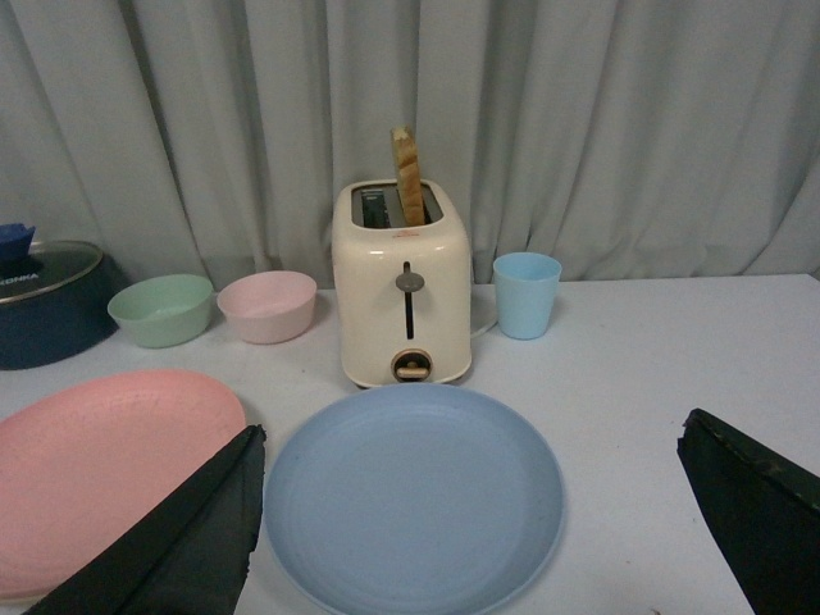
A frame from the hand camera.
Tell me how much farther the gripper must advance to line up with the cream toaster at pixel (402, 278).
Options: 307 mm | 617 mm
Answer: 307 mm
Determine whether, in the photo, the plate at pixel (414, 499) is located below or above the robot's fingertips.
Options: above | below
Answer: below
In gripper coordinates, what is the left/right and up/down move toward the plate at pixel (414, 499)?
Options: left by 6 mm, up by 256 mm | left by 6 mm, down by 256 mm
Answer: left by 6 mm, down by 256 mm
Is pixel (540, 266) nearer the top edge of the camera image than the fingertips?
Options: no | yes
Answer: yes
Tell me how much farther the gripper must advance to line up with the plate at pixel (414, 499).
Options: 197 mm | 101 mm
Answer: 197 mm
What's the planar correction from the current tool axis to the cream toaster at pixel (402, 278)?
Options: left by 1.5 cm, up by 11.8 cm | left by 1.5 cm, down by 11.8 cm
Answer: left by 1.5 cm, down by 11.8 cm
